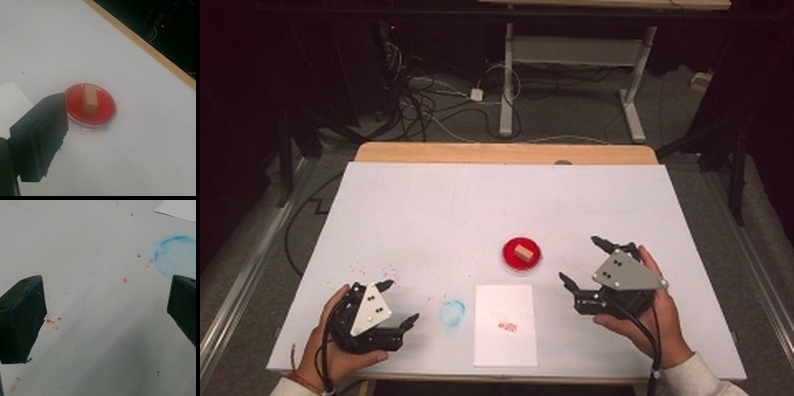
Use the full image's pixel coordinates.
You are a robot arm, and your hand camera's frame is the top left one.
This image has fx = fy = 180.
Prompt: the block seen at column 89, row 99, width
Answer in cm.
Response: 1.8 cm

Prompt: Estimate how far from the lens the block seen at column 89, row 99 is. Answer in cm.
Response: 22.5 cm

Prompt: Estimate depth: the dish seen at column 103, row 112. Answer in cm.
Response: 25.1 cm

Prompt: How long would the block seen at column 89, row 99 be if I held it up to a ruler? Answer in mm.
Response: 41 mm

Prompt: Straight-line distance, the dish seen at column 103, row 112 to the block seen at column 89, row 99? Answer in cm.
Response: 3.5 cm

